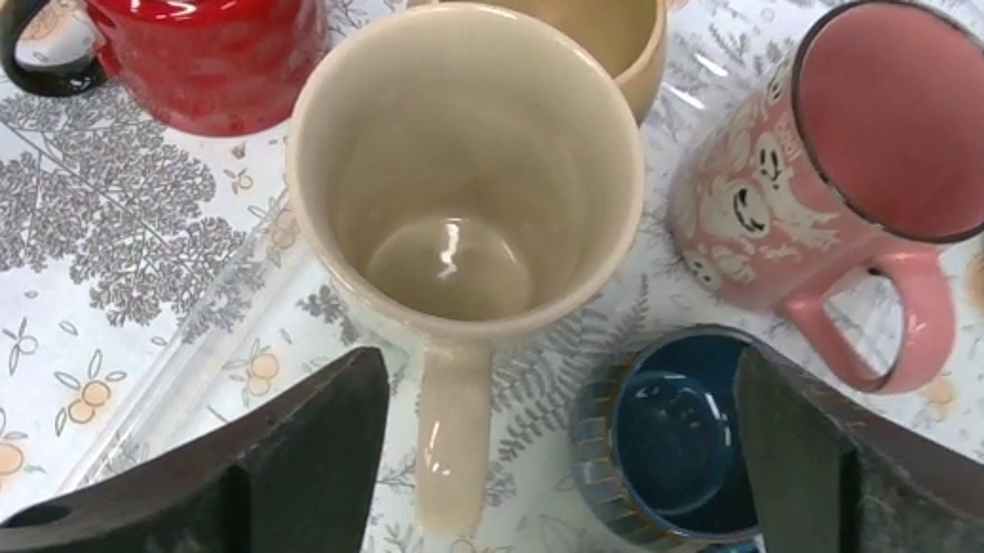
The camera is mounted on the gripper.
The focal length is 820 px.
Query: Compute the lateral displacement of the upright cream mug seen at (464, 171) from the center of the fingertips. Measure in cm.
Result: 3.6 centimeters left
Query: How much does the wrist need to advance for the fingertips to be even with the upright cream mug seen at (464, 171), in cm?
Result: 13.6 centimeters
